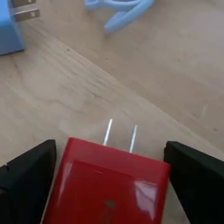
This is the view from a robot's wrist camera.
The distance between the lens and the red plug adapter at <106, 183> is 8.0 cm.
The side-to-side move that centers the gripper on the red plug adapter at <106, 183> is 0.4 cm to the left.
